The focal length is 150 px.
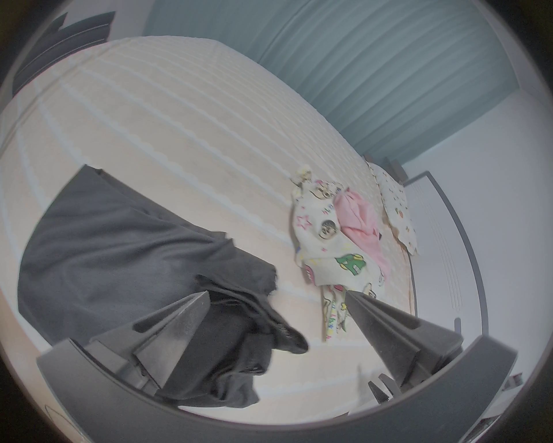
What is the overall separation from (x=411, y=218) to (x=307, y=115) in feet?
3.475

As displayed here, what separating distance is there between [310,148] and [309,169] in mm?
234

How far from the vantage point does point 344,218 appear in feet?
0.811

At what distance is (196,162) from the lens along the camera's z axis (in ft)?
0.674

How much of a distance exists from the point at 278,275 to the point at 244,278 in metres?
0.069

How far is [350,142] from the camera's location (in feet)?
4.282

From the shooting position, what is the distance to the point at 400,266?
0.643 metres

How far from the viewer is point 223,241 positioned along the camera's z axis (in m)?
0.165

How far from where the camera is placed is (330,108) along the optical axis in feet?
3.592

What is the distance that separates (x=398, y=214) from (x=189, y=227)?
971mm

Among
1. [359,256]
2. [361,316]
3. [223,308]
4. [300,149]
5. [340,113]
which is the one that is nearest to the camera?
[361,316]

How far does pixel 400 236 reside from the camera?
2.327ft

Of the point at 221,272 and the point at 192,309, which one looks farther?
the point at 221,272

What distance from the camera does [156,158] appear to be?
0.168 meters

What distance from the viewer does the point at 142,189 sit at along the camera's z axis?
0.478 feet

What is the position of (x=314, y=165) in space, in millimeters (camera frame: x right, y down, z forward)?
(120, -169, 433)

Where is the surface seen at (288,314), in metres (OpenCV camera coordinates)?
(0.020, 0.138, 0.201)

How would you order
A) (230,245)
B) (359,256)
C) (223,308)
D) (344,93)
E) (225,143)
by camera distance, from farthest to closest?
1. (344,93)
2. (225,143)
3. (359,256)
4. (230,245)
5. (223,308)

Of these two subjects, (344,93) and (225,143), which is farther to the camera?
(344,93)

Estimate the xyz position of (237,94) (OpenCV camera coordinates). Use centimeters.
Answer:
(-11.4, -38.8, 36.3)

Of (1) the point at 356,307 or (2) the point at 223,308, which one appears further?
(2) the point at 223,308

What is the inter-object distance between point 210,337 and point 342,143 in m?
1.068

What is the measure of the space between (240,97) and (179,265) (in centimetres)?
47.3
